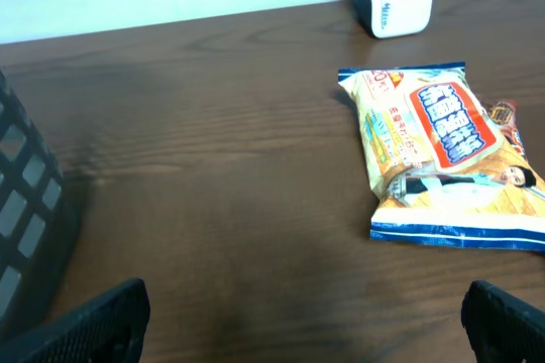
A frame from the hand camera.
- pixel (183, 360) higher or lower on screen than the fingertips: lower
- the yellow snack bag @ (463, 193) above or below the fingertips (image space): above
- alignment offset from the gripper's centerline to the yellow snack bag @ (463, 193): 4.1 inches to the right, 1.0 inches down
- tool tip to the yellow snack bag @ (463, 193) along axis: 4.5 inches
